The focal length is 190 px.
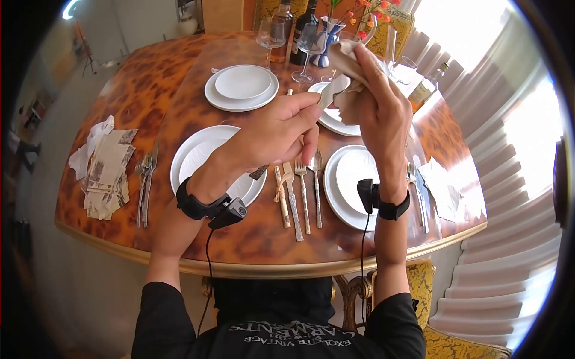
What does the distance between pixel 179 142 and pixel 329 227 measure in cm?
43.7

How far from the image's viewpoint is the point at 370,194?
296 millimetres

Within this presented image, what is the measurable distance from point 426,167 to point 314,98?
555mm

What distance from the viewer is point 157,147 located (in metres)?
0.413

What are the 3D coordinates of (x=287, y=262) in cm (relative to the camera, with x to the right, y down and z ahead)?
(0.1, 17.1, 36.7)

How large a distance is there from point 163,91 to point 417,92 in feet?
3.181

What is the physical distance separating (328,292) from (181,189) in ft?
1.912

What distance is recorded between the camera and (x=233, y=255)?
35.4cm

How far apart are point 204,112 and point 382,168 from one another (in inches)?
18.65

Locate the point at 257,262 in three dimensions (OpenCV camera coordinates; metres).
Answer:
(-0.062, 0.170, 0.361)

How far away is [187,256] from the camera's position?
1.116 feet

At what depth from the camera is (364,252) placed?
38.8 centimetres

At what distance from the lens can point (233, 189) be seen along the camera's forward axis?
0.381 m

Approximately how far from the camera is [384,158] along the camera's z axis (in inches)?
8.63

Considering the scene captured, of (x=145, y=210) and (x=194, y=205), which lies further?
(x=145, y=210)

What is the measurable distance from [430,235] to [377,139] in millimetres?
453

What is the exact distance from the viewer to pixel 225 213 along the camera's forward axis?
240mm

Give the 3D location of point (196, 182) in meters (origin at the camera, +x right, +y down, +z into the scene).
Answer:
(-0.107, 0.001, 0.202)

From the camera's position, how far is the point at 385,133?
19.5cm
